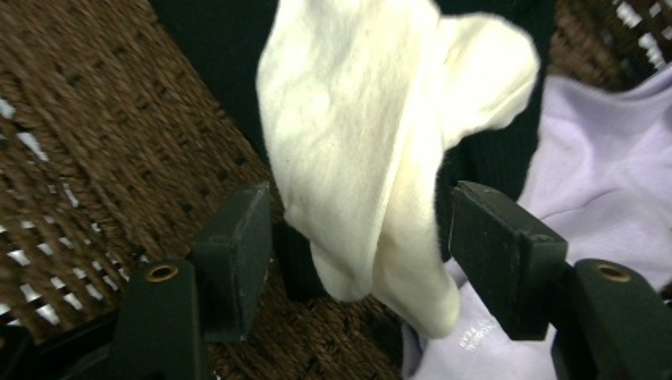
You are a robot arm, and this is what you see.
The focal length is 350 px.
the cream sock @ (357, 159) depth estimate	4.0 inches
